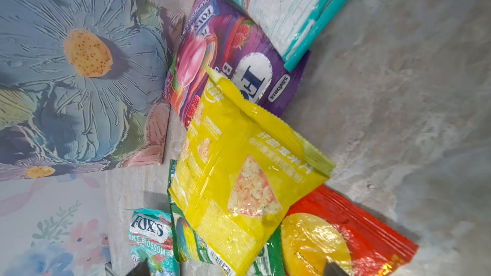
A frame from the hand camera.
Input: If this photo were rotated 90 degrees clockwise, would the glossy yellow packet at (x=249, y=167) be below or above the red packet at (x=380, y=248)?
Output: Above
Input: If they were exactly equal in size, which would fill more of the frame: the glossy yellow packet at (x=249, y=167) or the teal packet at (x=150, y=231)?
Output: The glossy yellow packet
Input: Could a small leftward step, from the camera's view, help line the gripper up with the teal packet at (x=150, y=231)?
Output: Yes
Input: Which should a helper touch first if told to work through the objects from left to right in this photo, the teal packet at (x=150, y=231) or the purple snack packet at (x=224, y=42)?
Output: The teal packet
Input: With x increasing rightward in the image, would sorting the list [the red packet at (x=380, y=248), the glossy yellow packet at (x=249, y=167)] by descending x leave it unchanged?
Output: Yes
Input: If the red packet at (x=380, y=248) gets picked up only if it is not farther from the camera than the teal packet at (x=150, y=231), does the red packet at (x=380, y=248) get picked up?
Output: Yes
